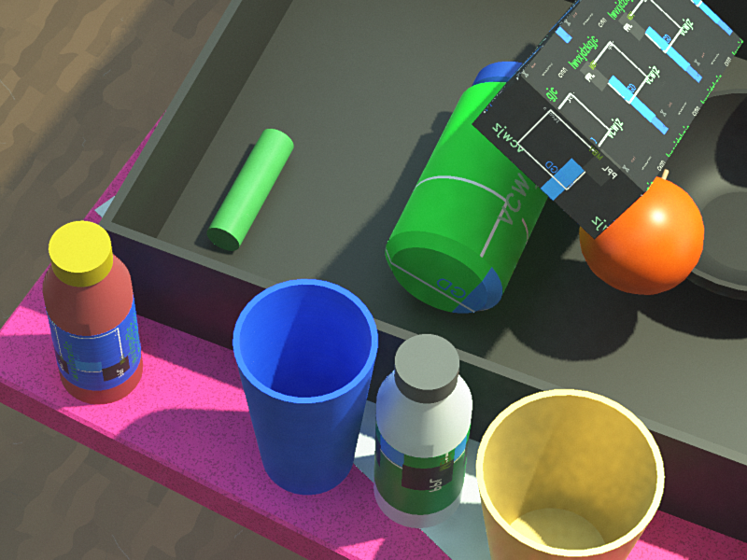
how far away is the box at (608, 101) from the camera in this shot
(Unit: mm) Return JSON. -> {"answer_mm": 1057}
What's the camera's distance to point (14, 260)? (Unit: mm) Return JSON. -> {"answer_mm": 1929}
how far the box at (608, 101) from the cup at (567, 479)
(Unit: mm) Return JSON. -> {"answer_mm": 190}
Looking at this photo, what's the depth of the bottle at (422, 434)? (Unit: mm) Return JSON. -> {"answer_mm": 1033}
